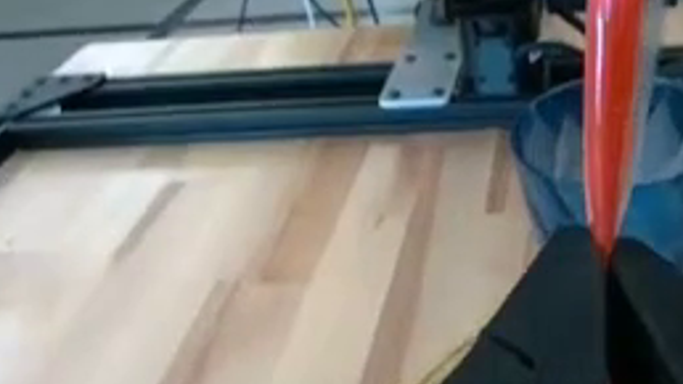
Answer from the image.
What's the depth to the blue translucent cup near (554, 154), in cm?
35.5 cm

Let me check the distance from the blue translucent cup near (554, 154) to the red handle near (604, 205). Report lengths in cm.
26.4 cm

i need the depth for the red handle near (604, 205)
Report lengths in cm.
9.8 cm

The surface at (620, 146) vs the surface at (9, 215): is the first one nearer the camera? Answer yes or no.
yes

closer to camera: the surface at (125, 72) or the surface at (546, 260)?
the surface at (546, 260)

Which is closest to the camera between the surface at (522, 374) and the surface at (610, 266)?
the surface at (522, 374)

